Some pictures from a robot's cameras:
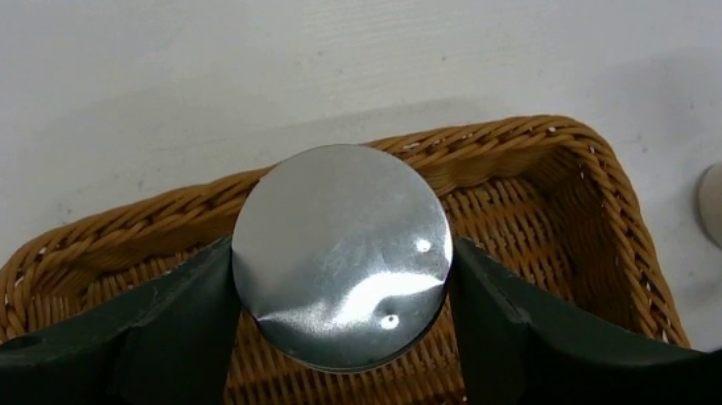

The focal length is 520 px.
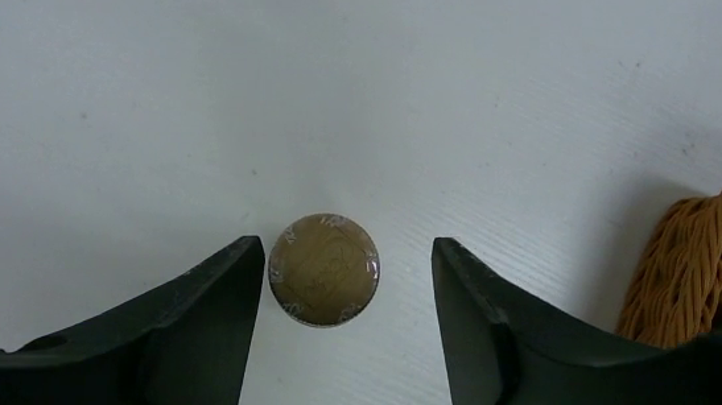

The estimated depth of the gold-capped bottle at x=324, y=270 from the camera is 12.5 cm.
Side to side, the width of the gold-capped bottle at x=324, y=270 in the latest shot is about 2.7 cm.
